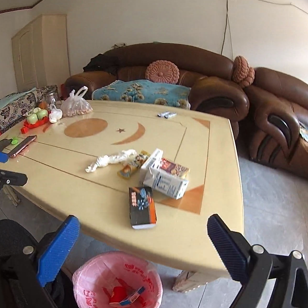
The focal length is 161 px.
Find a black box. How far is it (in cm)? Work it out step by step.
Pixel: (142, 207)
Edge pixels: (129, 208), (154, 206)
Apparent span = √((154 − 129)² + (208 − 206)²) = 25 px
True span ≈ 5.1 cm
Distance from the camera = focal length × true span / apparent span = 161 × 5.1 / 25 = 32.8 cm
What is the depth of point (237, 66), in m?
1.24
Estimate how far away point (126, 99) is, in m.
1.31
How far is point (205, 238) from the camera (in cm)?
29.0
